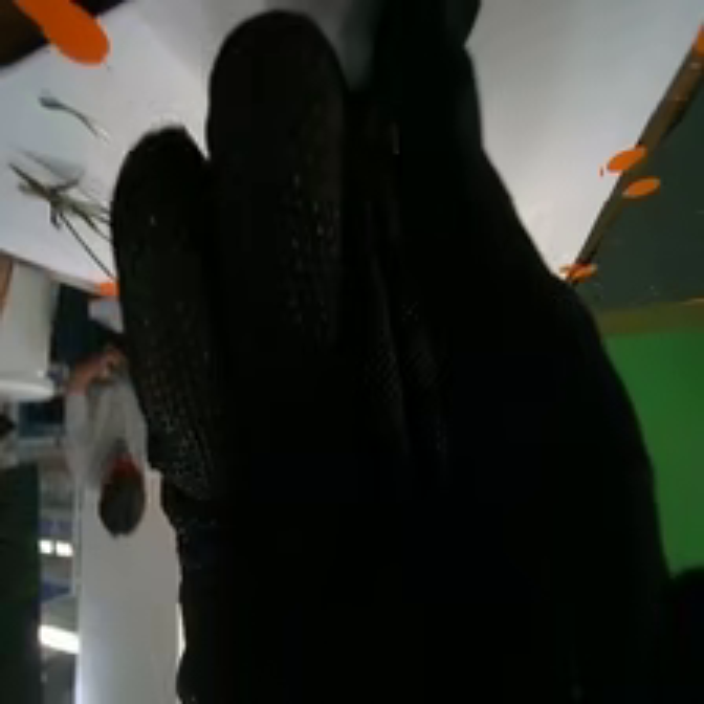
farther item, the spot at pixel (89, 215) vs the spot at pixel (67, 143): The spot at pixel (89, 215).
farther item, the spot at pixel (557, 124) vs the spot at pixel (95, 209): The spot at pixel (95, 209).
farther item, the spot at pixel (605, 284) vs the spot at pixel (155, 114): The spot at pixel (605, 284).
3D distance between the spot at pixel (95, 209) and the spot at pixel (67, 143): 0.038 m.
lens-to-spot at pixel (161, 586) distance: 2.748 m.
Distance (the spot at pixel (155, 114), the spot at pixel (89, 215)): 0.070 m.
